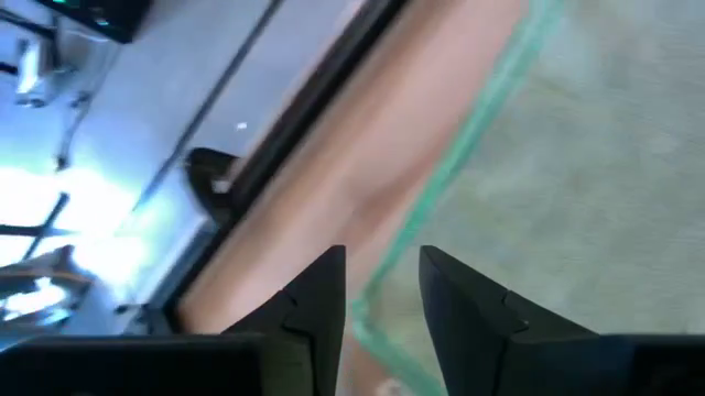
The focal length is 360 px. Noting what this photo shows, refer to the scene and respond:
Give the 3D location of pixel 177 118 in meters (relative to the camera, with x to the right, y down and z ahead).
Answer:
(-0.949, -0.445, 1.899)

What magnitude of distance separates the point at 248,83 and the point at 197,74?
0.406 metres

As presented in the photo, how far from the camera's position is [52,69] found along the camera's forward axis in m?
2.480

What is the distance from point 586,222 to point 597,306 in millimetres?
41

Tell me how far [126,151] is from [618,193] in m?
2.465

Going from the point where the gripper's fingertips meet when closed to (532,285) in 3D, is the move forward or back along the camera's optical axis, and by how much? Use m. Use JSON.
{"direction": "forward", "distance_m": 0.078}

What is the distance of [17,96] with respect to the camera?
2.453m

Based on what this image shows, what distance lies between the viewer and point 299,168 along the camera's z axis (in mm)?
280

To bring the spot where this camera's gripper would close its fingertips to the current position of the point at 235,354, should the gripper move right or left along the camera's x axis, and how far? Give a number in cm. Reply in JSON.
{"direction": "left", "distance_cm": 2.2}

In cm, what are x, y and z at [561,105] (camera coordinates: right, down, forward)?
(11.3, -5.3, 19.3)

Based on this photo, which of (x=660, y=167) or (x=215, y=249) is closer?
(x=660, y=167)

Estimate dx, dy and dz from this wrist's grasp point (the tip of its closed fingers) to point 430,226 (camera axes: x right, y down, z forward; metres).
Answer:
(0.036, -0.004, 0.111)

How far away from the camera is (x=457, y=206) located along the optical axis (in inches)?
8.42

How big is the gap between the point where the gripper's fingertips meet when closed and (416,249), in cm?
11.6

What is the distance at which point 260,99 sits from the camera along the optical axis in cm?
160.4

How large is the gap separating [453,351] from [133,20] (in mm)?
2922

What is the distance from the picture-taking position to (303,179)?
27.6cm

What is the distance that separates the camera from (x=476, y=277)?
0.082 m

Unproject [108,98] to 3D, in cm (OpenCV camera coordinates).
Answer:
(-161.9, -67.5, 231.7)

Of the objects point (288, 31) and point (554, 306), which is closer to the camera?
point (554, 306)

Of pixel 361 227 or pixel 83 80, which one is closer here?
pixel 361 227

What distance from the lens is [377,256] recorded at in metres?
0.235

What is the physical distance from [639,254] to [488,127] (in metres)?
0.099

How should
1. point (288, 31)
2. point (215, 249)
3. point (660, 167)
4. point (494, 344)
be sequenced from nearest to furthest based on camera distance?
point (494, 344) < point (660, 167) < point (215, 249) < point (288, 31)

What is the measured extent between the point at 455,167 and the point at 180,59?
216.8 cm

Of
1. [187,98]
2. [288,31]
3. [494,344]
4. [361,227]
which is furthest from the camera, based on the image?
[187,98]

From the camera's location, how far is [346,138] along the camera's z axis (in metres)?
0.262
